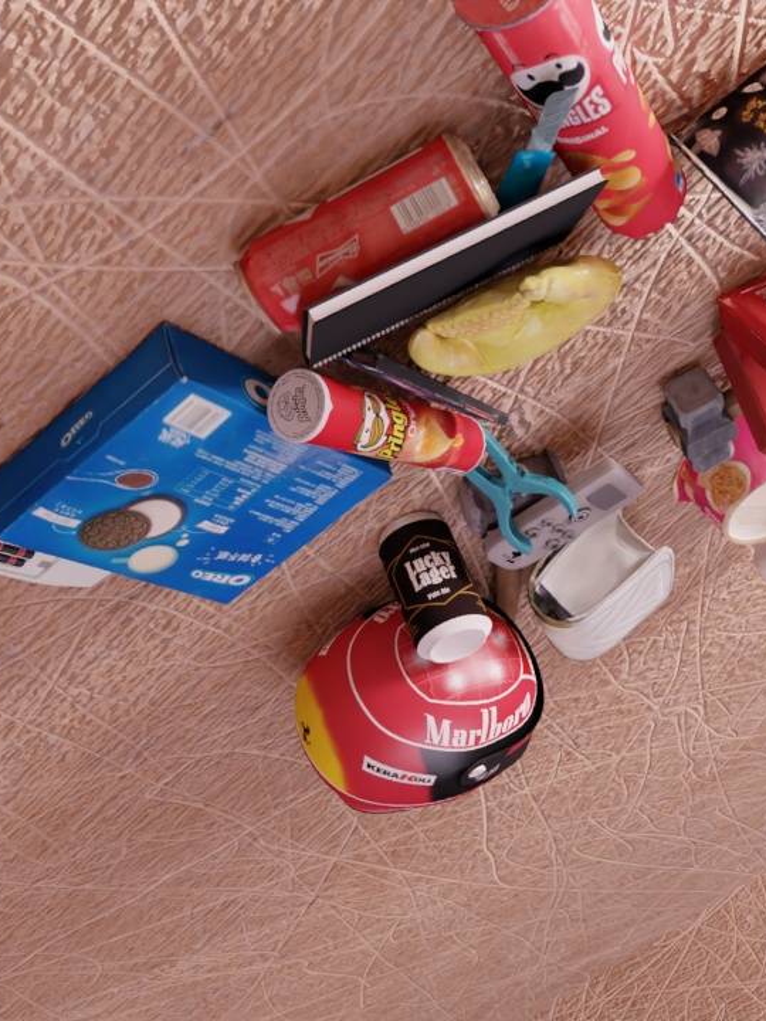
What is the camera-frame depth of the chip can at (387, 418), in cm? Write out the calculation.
Edge pixels: (267, 401), (486, 445)
Actual span across the line of sight ~ 17.1 cm
Span in the image = sqrt((486 - 267)**2 + (445 - 401)**2) = 223 px
Focal length ~ 1300 px
Distance = focal length * actual span / span in the image = 1300 * 17.1 / 223 = 99.7 cm
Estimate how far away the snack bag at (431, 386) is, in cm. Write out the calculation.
Edge pixels: (347, 352), (503, 424)
Actual span across the line of sight ~ 13.0 cm
Span in the image = sqrt((503 - 347)**2 + (424 - 352)**2) = 172 px
Distance = focal length * actual span / span in the image = 1300 * 13.0 / 172 = 98.3 cm
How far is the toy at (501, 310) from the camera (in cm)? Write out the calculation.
Edge pixels: (419, 368), (619, 268)
Actual span across the line of sight ~ 16.4 cm
Span in the image = sqrt((619 - 419)**2 + (368 - 268)**2) = 224 px
Distance = focal length * actual span / span in the image = 1300 * 16.4 / 224 = 95.2 cm
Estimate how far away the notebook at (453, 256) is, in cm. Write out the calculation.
Edge pixels: (302, 339), (603, 188)
Actual span across the line of sight ~ 22.3 cm
Span in the image = sqrt((603 - 302)**2 + (339 - 188)**2) = 337 px
Distance = focal length * actual span / span in the image = 1300 * 22.3 / 337 = 86.0 cm
